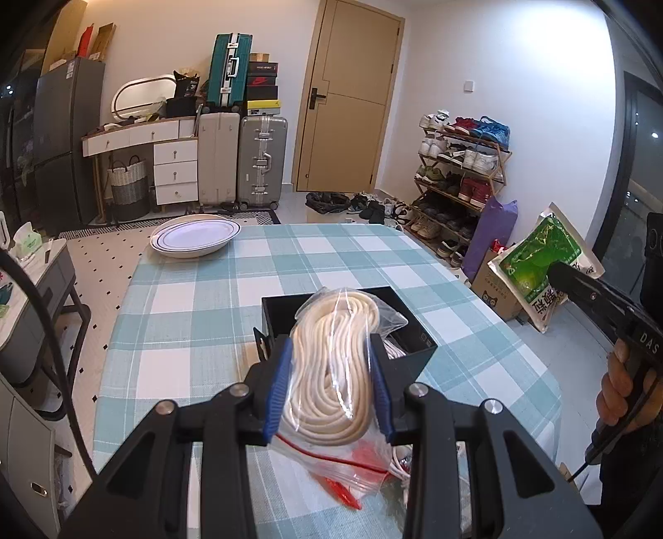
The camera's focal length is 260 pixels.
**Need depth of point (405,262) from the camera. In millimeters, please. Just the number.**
585

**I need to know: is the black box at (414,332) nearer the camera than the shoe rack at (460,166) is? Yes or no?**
Yes.

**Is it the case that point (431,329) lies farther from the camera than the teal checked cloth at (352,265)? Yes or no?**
No.

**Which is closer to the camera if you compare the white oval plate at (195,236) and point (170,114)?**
white oval plate at (195,236)

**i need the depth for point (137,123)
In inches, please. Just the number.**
45.8

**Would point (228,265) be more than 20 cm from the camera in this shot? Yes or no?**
Yes.

